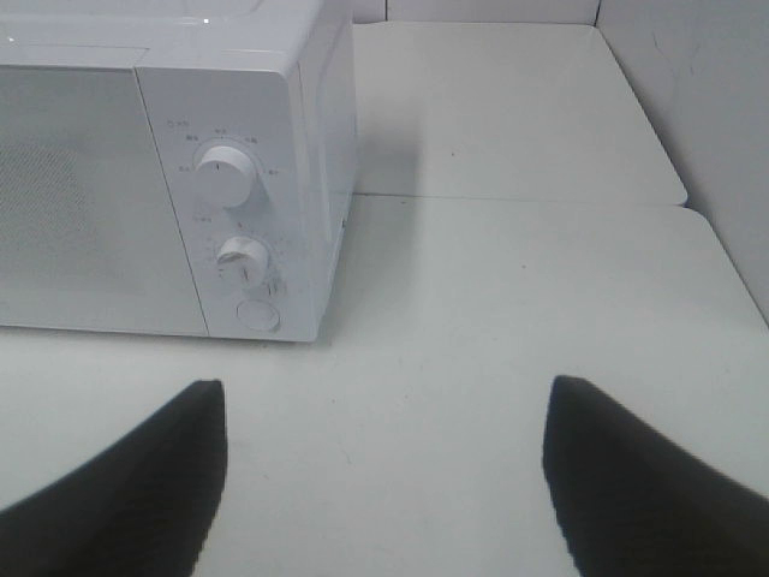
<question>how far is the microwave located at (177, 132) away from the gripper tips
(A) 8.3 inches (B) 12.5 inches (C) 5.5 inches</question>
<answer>B</answer>
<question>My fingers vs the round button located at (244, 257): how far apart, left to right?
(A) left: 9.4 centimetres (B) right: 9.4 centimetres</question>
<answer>A</answer>
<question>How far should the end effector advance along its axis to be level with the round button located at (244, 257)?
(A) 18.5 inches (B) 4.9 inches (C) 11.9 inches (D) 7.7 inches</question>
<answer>C</answer>
